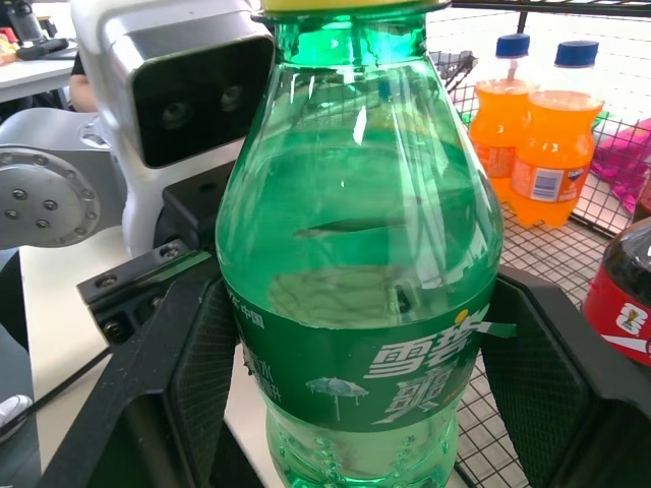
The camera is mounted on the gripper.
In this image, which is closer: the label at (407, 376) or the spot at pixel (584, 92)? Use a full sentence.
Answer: Measured from the camera, the closer of the label at (407, 376) and the spot at pixel (584, 92) is the label at (407, 376).
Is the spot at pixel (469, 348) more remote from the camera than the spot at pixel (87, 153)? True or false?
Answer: False
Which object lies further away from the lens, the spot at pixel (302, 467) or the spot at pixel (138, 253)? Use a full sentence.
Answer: In terms of distance to the camera, between the spot at pixel (302, 467) and the spot at pixel (138, 253) the larger belongs to the spot at pixel (138, 253).
